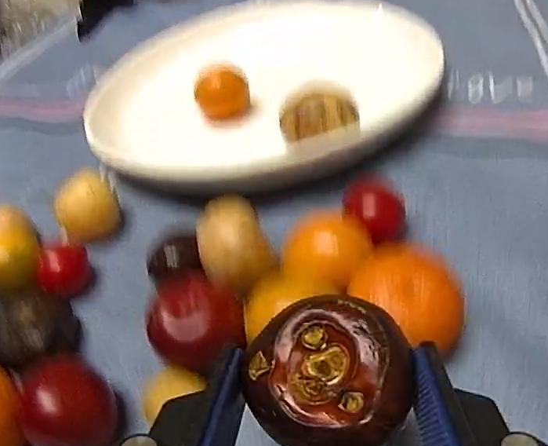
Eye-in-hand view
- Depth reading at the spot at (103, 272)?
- It's roughly 0.247 m from the lens.
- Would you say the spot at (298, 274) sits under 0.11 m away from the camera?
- No
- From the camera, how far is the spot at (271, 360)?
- Looks like 0.110 m.
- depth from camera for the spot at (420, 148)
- About 0.270 m from the camera.
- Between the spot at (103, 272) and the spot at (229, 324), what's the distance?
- I get 0.105 m.
